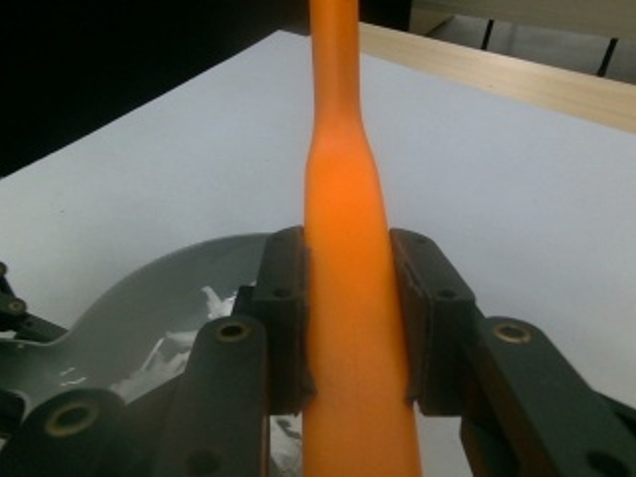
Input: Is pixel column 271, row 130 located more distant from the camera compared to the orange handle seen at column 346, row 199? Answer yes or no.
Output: Yes.
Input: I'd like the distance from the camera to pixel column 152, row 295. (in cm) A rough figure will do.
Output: 22 cm, roughly.
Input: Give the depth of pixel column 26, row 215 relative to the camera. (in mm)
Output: About 334 mm.
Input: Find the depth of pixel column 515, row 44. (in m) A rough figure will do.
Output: I'd estimate 1.73 m.
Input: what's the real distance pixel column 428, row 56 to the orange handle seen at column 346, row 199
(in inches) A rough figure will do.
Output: About 15 in, straight-line.
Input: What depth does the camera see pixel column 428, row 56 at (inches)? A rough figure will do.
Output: It's about 17 in away.
